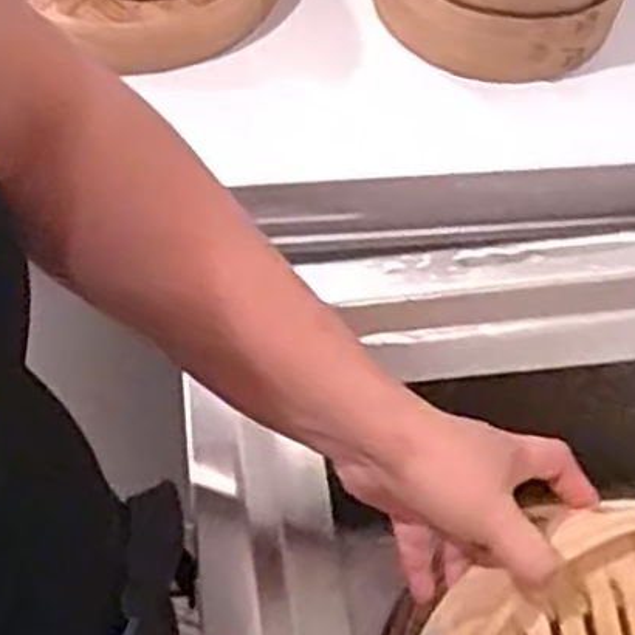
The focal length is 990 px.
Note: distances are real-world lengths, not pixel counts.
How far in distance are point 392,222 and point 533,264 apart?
8.0cm

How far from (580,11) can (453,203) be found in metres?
0.12

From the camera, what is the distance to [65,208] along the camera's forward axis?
0.37m

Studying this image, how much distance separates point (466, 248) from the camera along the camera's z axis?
562mm

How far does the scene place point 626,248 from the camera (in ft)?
1.84

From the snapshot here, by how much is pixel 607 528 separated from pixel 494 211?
0.19 m

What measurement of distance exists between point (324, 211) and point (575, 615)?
0.24m

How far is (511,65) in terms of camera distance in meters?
0.56

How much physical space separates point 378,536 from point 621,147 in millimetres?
287

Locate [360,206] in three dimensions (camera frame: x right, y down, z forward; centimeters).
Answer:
(2.4, -6.3, 55.9)

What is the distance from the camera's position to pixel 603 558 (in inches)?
18.91

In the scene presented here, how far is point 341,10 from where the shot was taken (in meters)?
0.62

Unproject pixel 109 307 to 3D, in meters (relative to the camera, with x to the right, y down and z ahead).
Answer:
(-0.086, -0.004, 0.404)

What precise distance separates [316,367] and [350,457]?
0.05 m

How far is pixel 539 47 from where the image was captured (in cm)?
55.3

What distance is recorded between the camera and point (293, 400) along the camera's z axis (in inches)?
16.45

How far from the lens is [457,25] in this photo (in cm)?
54.6

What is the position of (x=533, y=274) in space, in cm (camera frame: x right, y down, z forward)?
(11.7, -2.4, 55.6)
